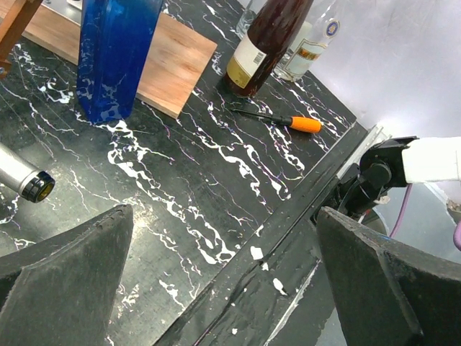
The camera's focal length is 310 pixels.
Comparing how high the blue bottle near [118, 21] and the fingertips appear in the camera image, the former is higher.
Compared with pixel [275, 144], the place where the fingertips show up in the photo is lower.
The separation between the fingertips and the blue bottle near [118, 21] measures 0.256 metres.
